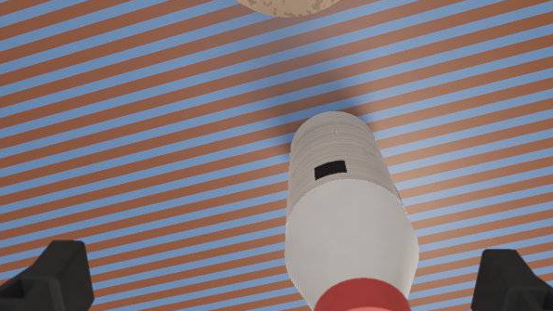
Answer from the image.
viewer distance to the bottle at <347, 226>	15.7cm
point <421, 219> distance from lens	28.5cm
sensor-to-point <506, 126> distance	26.1cm
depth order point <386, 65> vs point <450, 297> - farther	point <450, 297>
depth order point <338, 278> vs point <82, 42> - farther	point <82, 42>
